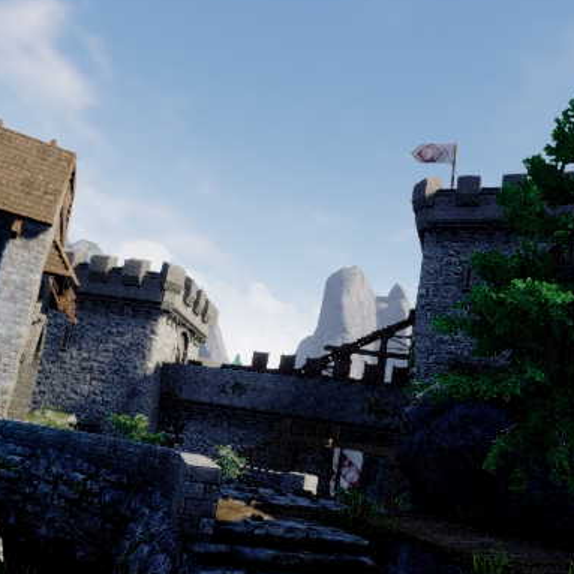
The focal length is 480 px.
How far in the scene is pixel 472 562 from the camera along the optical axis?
5.13 metres

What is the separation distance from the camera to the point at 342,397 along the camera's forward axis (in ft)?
100

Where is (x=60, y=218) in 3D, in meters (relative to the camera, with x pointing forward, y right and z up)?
(16.52, -7.38, 2.08)

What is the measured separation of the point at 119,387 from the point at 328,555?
100 ft

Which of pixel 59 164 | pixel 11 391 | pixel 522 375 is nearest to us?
pixel 522 375

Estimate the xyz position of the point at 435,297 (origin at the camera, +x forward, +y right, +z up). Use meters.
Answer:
(29.17, 9.07, -0.84)

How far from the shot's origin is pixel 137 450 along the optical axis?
8579 mm

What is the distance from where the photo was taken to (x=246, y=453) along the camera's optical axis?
92.4 feet

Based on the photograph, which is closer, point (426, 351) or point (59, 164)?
point (59, 164)

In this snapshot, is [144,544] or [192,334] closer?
[144,544]

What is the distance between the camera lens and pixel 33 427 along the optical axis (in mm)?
10200

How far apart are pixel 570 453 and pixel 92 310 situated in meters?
33.3

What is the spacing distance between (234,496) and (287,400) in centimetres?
2394

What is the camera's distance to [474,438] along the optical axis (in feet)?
27.3

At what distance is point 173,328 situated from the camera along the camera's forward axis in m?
36.3

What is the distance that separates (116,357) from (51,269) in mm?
21201

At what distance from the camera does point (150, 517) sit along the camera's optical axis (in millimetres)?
6490

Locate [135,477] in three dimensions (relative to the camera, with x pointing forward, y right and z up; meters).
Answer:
(8.37, -2.75, -3.49)

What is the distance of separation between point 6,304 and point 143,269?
22.1m

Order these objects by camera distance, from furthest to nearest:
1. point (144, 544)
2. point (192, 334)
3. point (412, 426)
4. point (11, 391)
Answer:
point (192, 334) > point (11, 391) > point (412, 426) > point (144, 544)

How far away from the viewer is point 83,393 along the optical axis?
3312 cm

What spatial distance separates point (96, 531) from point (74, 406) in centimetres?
2778

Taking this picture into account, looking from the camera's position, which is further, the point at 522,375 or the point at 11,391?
the point at 11,391
